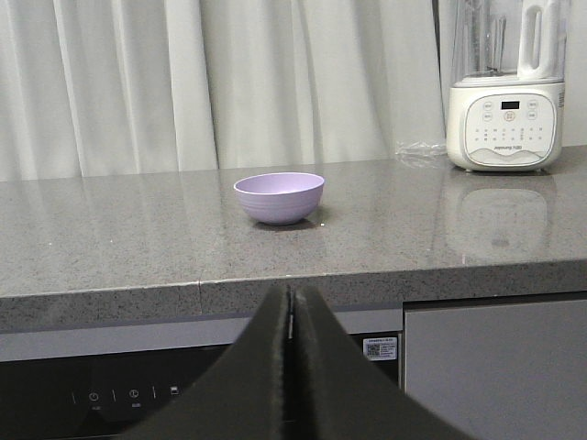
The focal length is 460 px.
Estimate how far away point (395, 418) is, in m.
0.065
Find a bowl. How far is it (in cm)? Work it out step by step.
Pixel: (278, 199)
Edges: (238, 198), (319, 198)
Size in pixels = 319 - 238 = 81 px
True size ≈ 11.4 cm
Distance from the camera = focal length * true size / size in pixels = 460 * 11.4 / 81 = 64.7 cm
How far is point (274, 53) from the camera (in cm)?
104.9
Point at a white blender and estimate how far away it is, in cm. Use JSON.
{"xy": [506, 103], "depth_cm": 82.4}
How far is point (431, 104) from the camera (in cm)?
109.2
